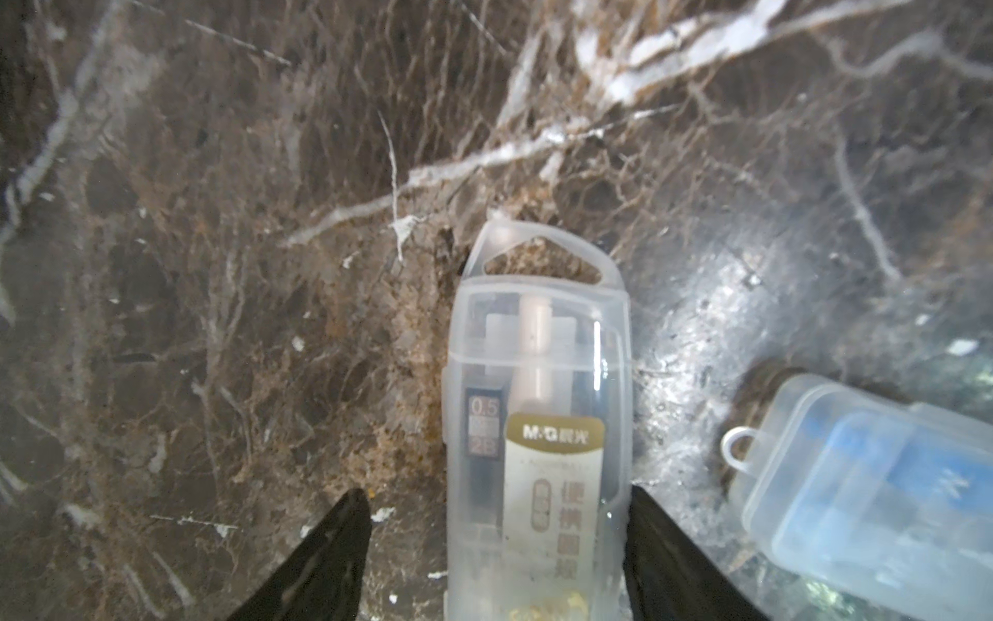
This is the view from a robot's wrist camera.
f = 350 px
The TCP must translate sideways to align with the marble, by 7.1 centimetres to the left.
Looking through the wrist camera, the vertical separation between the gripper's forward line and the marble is 8.3 centimetres up.
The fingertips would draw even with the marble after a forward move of 4.1 centimetres.
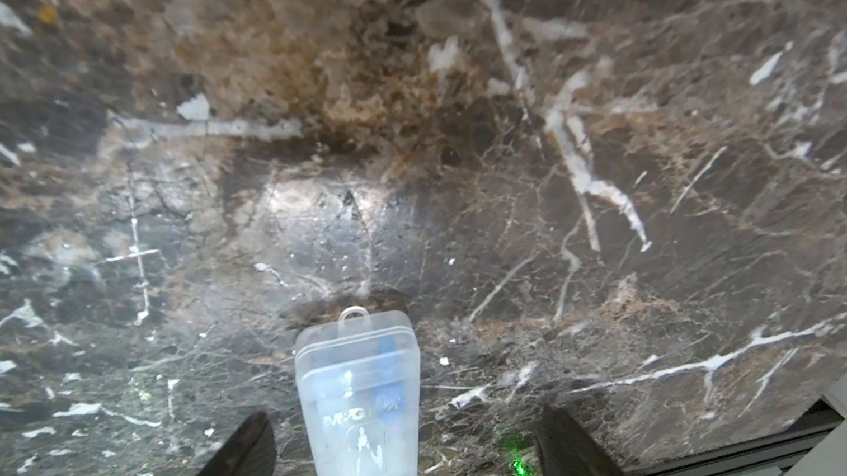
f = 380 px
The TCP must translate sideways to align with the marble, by 5.0 centimetres to the right.
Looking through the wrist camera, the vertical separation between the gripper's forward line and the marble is 6.2 centimetres up.
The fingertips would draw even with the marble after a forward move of 5.3 centimetres.
